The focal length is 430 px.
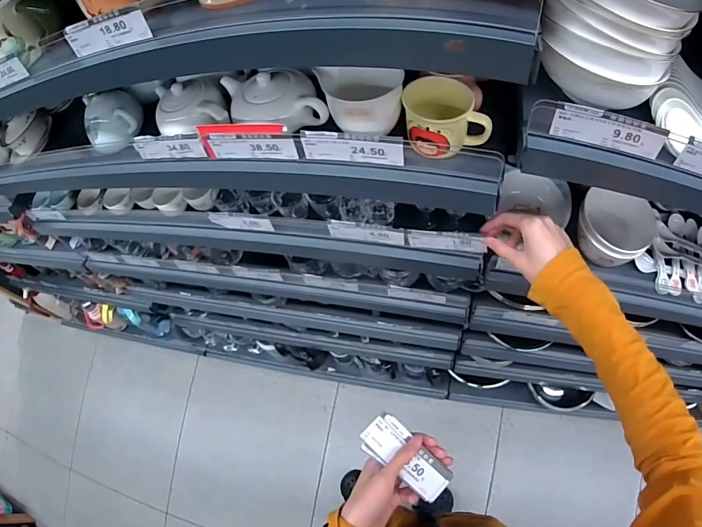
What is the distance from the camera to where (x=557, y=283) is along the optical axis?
416 mm

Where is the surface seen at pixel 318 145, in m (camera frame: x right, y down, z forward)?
(-0.032, -0.118, 0.418)

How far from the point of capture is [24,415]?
1.753 m

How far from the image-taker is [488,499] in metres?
1.277

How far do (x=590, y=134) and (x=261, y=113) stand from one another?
317 mm

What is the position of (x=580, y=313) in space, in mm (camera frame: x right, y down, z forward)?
(234, 45, 394)

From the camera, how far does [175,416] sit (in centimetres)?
156.8

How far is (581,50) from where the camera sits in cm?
27.1

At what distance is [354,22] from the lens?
11.83 inches

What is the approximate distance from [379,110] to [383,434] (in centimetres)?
32.3

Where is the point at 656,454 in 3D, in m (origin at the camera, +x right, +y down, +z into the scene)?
(0.300, 0.177, 0.312)

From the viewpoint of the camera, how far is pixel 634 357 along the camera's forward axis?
13.83 inches

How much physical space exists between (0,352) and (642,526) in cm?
287.9

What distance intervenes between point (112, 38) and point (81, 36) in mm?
38

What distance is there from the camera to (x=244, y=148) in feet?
1.449

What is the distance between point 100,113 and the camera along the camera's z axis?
1.468ft
